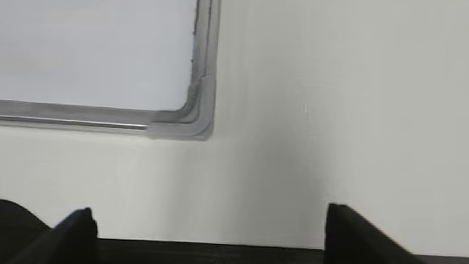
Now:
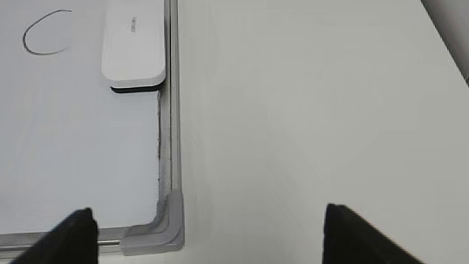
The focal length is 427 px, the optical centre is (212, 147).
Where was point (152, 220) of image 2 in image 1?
[181, 107]
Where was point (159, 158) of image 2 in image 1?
[194, 34]
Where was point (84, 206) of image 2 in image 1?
[109, 80]
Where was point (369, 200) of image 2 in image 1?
[421, 113]
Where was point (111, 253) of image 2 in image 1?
[136, 134]
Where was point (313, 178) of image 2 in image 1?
[364, 79]
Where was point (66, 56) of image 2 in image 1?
out of view
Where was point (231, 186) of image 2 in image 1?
[271, 77]
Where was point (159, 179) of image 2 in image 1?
[192, 61]
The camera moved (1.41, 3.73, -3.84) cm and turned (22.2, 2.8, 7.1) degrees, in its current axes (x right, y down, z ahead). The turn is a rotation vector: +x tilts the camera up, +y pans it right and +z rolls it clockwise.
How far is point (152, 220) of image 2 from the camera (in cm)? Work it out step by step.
Match in image 1: (181, 107)
Lens distortion: small
With the camera's turn undone = (181, 107) rotated by (-22.2, -2.8, -7.1) degrees = (164, 282)
Parallax in y = 282 − 220 = 62 px
Pixels from centre = 282 − 147 = 135 px
Depth = (focal length × move down − pixels from centre × move ahead) ÷ parallax = (427 × 3.73 − 135 × (-3.84)) ÷ 62 = (1592.71 − (-518.4)) ÷ 62 = 2111.11 ÷ 62 = 34.1 cm
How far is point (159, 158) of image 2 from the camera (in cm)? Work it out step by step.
Match in image 1: (194, 34)
Lens distortion: small
With the camera's turn undone = (194, 34) rotated by (-22.2, -2.8, -7.1) degrees = (170, 206)
Parallax in y = 206 − 158 = 48 px
Pixels from centre = 206 − 147 = 59 px
Depth = (focal length × move down − pixels from centre × move ahead) ÷ parallax = (427 × 3.73 − 59 × (-3.84)) ÷ 48 = (1592.71 − (-226.56)) ÷ 48 = 1819.27 ÷ 48 = 37.9 cm
